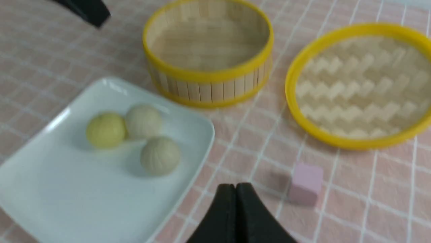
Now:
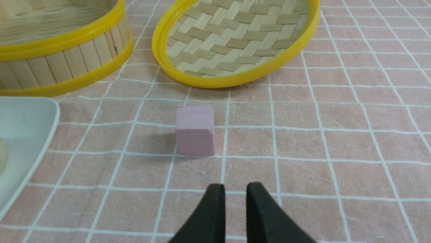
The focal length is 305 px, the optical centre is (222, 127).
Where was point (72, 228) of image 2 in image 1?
hidden
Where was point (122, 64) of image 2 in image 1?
[258, 92]
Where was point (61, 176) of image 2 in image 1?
[207, 184]
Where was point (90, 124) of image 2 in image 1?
[229, 146]
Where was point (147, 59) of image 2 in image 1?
[279, 92]
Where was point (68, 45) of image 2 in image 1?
[228, 80]
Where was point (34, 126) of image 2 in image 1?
[193, 137]
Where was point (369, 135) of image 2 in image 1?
out of view
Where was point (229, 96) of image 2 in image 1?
[337, 154]
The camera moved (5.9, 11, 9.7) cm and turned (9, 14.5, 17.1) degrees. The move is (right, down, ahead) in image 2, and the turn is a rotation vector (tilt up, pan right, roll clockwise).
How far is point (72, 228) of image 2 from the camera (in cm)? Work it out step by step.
In image 1: hidden, so can't triangulate
Depth by eye ≈ 23.9 cm
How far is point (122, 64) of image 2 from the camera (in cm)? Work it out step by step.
In image 1: (258, 92)
Lens distortion: small
Without the rotation = (258, 92) rotated by (-9, -14.5, -17.1) degrees = (177, 142)
Parallax in y = 142 - 64 = 78 px
Pixels from centre = 142 - 127 = 15 px
Depth = (focal length × move down - pixels from centre × move ahead) / parallax = (305 × 11 - 15 × 9.7) / 78 = (3355 - 145.5) / 78 = 3209.5 / 78 = 41.1 cm
